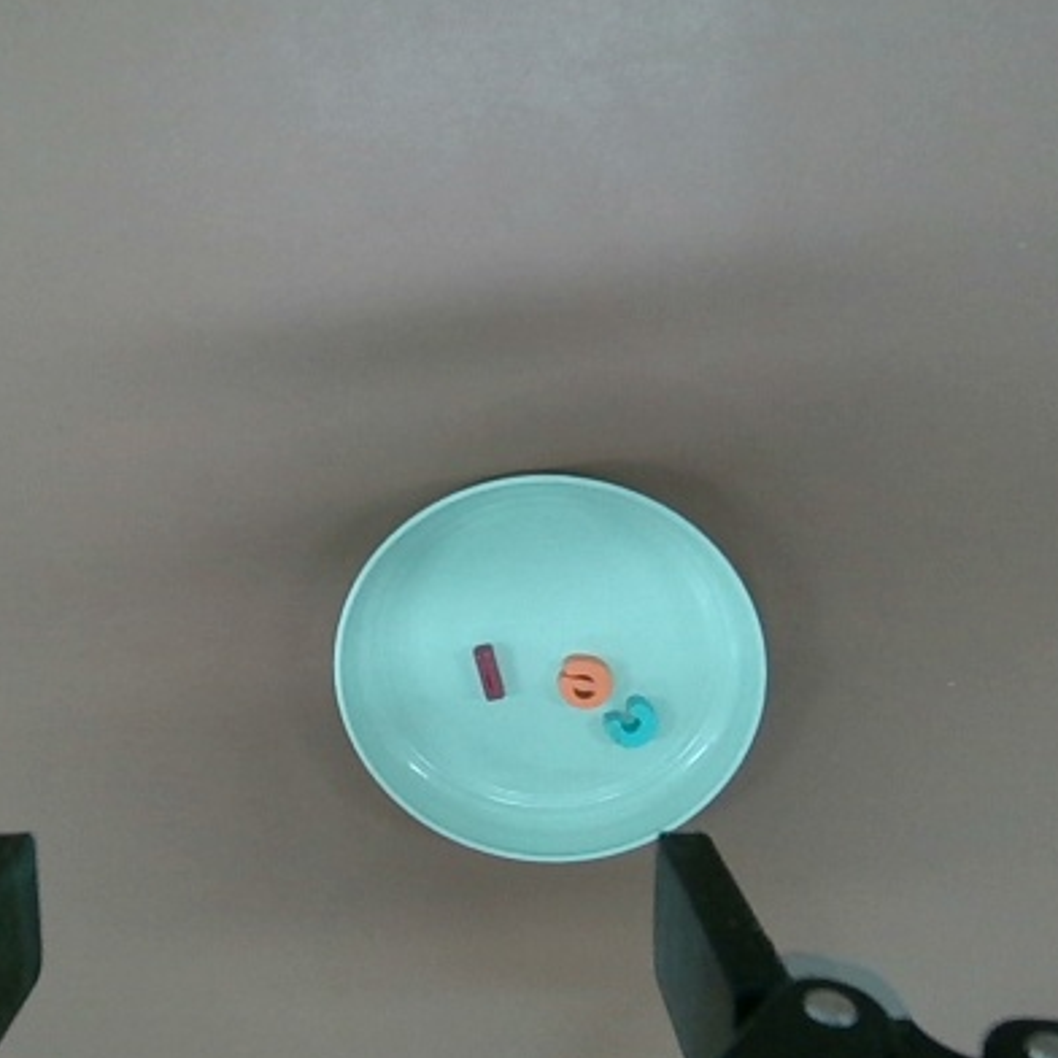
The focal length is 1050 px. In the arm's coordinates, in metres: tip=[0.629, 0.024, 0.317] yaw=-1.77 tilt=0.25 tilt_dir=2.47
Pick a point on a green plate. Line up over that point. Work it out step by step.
Green plate: pixel (462, 587)
Where the gripper would land: (473, 378)
Error right in the image: about -0.006 m
Error up in the image: about -0.099 m
Image right, in the arm's axes = (cos(yaw), sin(yaw)) = (cos(-1.77), sin(-1.77)) = (-0.198, -0.980)
Image up, in the arm's axes = (-sin(yaw), cos(yaw)) = (0.980, -0.198)
Move = error right * image right + error up * image up = -0.006 * (-0.198, -0.980) + (-0.099) * (0.980, -0.198) = (-0.096, 0.025) m
Goal = tip + move = (0.629, 0.024) + (-0.096, 0.025) = (0.533, 0.049) m
Length of the move = sqrt((-0.096)^2 + 0.025^2) = 0.099 m
Lined up before the move (within 0.02 m)? 0.099 >= 0.02, so no
